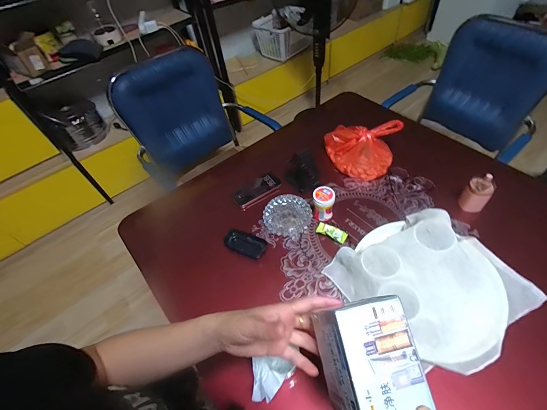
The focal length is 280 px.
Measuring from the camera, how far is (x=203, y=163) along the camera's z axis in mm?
1413

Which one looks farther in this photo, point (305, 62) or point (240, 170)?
point (305, 62)

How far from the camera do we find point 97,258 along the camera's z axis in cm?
165.8

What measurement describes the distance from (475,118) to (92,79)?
1.899 meters

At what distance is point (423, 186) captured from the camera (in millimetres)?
770

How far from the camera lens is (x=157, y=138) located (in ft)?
4.066

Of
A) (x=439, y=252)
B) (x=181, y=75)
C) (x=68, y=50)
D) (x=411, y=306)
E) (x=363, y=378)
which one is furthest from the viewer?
(x=68, y=50)

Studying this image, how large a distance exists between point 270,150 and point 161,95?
509mm

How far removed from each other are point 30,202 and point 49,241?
0.273m

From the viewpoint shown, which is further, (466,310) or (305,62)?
(305,62)

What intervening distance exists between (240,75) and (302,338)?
6.705 ft

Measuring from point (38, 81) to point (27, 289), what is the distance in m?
1.076

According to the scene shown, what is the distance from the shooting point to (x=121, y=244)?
1682 mm

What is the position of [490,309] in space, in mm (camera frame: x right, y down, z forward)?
(440, 212, 530)

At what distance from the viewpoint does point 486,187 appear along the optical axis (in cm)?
65.3

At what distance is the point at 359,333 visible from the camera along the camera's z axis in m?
0.224

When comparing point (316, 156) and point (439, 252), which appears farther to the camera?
point (316, 156)

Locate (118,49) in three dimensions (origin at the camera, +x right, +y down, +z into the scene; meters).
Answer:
(-0.783, -0.789, 1.489)

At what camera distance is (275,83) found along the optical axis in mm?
2198

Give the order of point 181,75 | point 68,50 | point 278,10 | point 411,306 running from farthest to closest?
point 278,10
point 68,50
point 181,75
point 411,306

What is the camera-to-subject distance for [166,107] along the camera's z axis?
1.170 m

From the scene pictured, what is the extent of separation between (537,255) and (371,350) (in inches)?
28.01

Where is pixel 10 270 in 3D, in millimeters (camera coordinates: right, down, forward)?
(-1440, 363, 1592)
